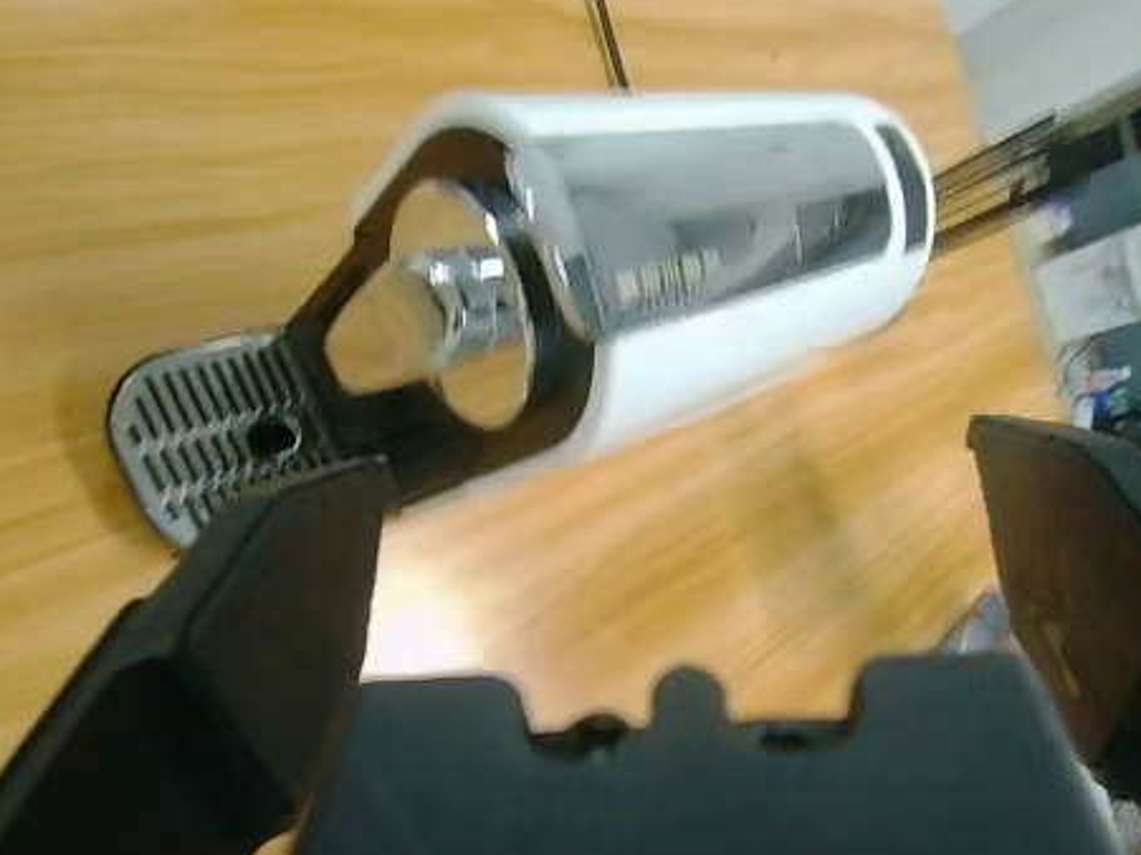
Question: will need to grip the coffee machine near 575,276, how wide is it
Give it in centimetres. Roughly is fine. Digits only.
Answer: 10

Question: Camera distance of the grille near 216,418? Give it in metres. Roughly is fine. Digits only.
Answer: 0.30

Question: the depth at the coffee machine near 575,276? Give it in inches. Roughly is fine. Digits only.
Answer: 7

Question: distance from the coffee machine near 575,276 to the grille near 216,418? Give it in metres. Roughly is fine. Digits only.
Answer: 0.19

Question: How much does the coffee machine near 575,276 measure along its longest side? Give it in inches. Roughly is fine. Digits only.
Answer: 13

